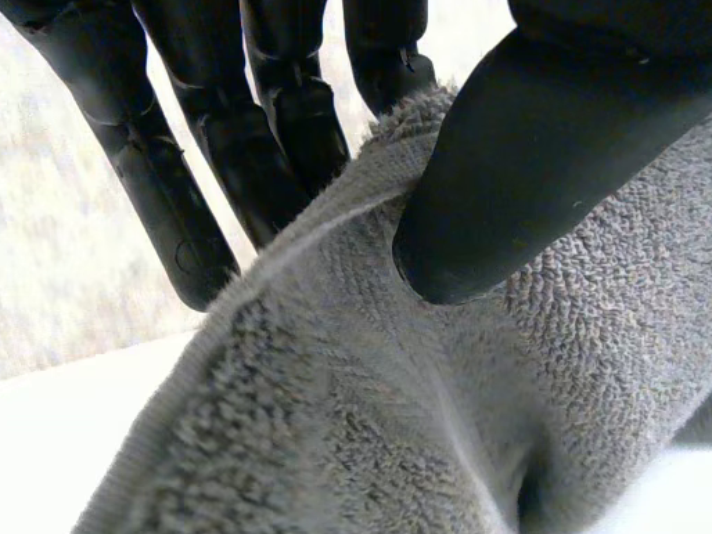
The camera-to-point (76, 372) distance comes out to 625 millimetres.
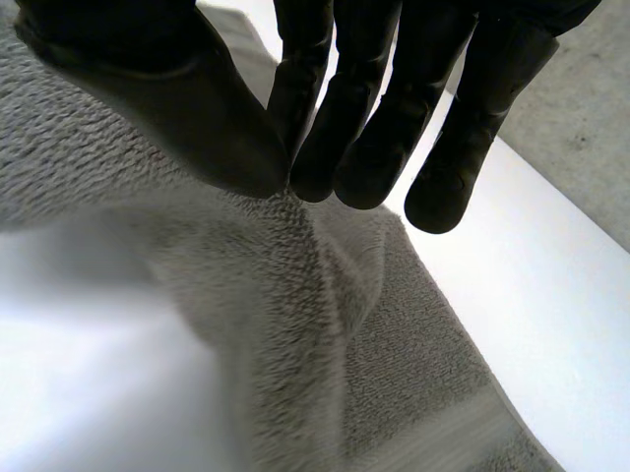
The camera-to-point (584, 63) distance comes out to 562 millimetres.
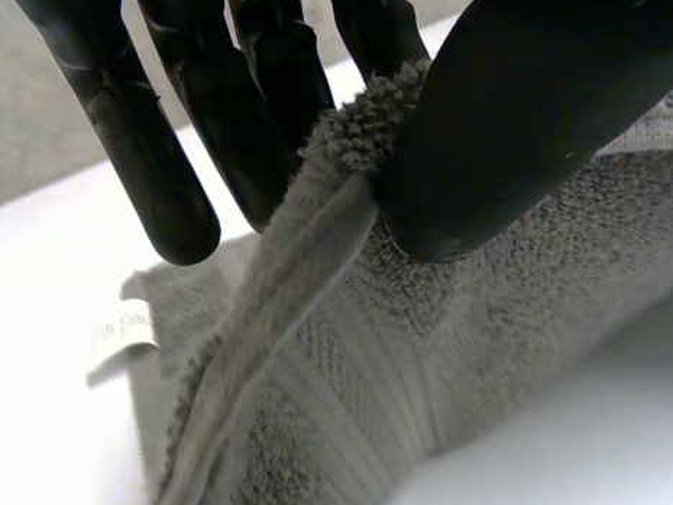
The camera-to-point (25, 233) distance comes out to 557 millimetres.
